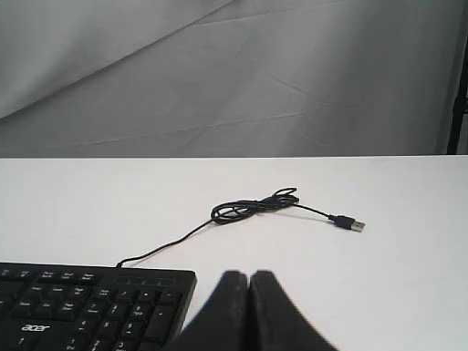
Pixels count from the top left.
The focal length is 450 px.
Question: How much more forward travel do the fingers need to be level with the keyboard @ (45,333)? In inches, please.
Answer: approximately 7.8 in

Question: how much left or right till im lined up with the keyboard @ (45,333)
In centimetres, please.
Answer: 15.3 cm left

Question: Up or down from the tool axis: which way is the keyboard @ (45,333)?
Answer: down

